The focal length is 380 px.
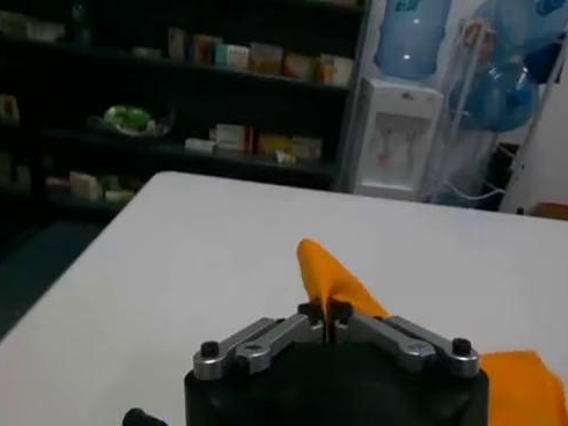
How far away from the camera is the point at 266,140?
189.3 centimetres

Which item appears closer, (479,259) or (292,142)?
(479,259)

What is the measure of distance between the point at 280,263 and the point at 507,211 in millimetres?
2060

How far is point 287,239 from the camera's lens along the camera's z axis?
0.515m

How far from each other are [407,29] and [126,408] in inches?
63.10

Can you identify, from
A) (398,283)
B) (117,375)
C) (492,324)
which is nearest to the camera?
(117,375)

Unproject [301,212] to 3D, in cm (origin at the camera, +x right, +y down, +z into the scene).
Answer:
(2.8, -0.1, 59.2)

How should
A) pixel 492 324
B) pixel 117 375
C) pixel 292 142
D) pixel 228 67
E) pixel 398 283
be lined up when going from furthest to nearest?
1. pixel 292 142
2. pixel 228 67
3. pixel 398 283
4. pixel 492 324
5. pixel 117 375

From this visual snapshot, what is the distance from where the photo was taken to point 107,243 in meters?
0.459

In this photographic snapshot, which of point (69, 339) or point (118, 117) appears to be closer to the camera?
point (69, 339)

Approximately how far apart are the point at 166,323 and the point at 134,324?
0.089ft

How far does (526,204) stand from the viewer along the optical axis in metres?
2.069

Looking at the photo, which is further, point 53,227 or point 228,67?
point 53,227

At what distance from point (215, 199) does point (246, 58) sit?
4.357ft

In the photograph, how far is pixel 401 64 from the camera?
1548mm

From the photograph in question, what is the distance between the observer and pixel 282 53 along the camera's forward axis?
1.744 metres

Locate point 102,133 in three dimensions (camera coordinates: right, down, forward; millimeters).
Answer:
(-826, -361, 1777)

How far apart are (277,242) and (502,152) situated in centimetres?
174.2

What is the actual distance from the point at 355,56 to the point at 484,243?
1.310 meters

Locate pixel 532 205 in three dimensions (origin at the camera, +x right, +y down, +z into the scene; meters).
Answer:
(1.414, -0.043, 2.068)

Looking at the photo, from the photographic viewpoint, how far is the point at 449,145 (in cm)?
196.1

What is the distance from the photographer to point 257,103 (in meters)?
1.896

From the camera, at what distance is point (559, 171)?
6.488ft
